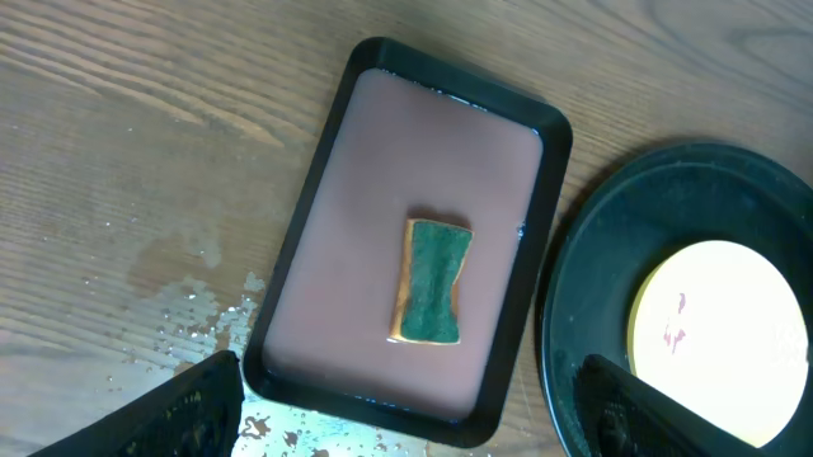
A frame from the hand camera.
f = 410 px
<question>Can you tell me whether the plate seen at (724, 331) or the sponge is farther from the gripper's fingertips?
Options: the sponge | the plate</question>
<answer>the plate</answer>
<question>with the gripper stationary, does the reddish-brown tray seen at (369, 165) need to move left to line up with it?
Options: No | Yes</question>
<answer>No</answer>
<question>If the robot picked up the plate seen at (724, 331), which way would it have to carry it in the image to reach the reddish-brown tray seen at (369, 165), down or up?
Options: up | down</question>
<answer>up</answer>
